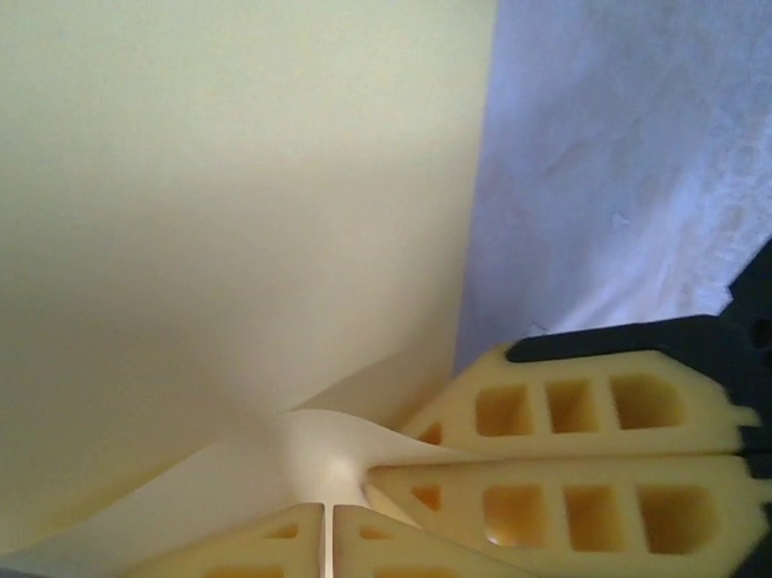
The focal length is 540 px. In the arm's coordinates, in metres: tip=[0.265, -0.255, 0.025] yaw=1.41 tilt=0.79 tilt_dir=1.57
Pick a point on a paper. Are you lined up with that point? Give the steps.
Paper: pixel (183, 229)
Going straight down, the gripper lands at: (294, 507)
Error right in the image ≈ -0.018 m
Error up in the image ≈ 0.053 m
Image right, in the arm's axes = (cos(yaw), sin(yaw)) = (cos(1.41), sin(1.41)) = (0.160, 0.987)
Image up, in the arm's axes = (-sin(yaw), cos(yaw)) = (-0.987, 0.160)
Move = error right * image right + error up * image up = -0.018 * (0.160, 0.987) + 0.053 * (-0.987, 0.160) = (-0.055, -0.009) m
Target = tip + move = (0.265, -0.255) + (-0.055, -0.009) = (0.210, -0.264) m
Distance to move = sqrt((-0.055)^2 + (-0.009)^2) = 0.056 m
Lined up (within 0.02 m)? 0.056 >= 0.02, so no
